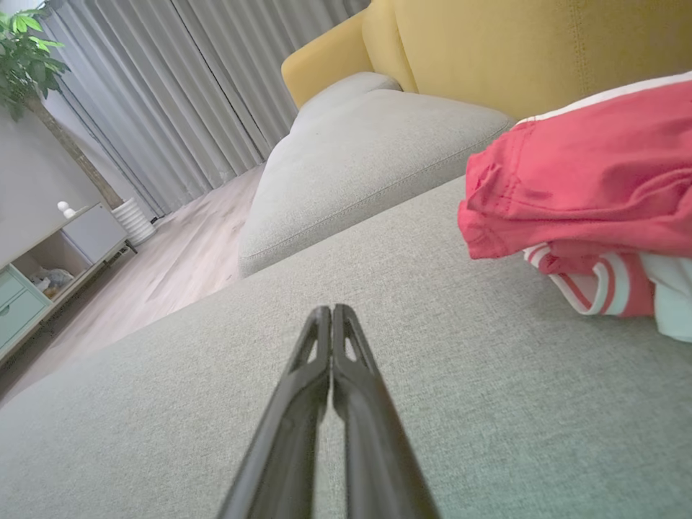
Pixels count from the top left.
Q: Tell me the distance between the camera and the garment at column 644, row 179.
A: 140 millimeters
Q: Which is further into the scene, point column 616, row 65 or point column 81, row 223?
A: point column 81, row 223
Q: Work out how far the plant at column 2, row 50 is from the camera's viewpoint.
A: 2352 millimeters
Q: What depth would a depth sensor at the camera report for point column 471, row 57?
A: 771 millimeters
